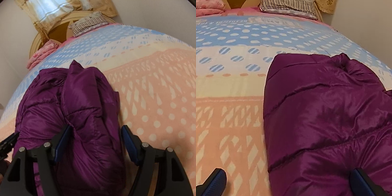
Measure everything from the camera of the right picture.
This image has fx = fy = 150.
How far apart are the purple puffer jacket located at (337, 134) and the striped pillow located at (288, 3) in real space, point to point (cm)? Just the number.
143
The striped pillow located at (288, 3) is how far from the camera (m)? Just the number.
1.19
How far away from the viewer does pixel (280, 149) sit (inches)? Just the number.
4
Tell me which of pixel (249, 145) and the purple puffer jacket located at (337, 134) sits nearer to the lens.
purple puffer jacket located at (337, 134)
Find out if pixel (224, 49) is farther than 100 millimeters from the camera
yep
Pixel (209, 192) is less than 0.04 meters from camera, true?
nope
